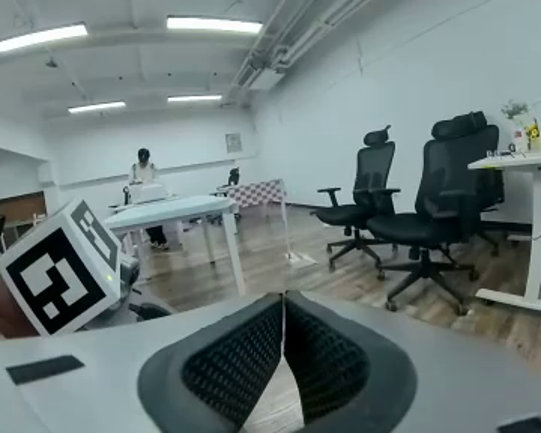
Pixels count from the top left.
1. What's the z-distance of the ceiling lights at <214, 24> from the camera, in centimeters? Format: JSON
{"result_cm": 210.7}
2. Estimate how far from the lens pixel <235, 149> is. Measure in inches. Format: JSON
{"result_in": 227.9}
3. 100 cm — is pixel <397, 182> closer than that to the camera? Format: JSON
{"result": false}
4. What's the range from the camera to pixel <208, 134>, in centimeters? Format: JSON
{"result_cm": 552.2}
